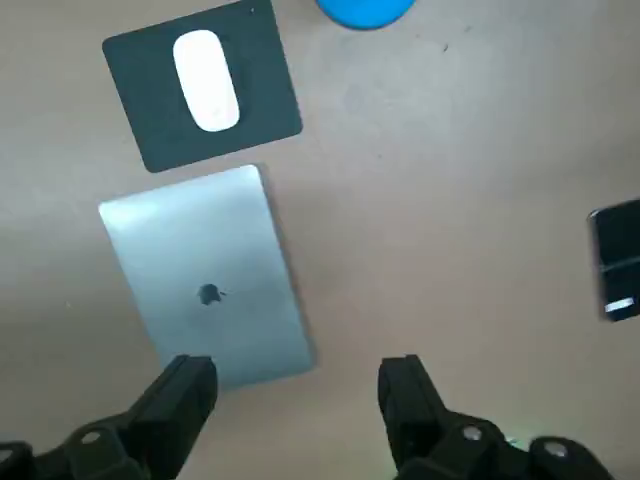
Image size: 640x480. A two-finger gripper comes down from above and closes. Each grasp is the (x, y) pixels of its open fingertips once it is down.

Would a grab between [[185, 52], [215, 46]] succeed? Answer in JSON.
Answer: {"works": false, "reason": "too_narrow"}

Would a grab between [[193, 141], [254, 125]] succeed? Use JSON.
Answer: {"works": false, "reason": "slips"}

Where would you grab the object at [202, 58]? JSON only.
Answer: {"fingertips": [[178, 91], [240, 75]]}

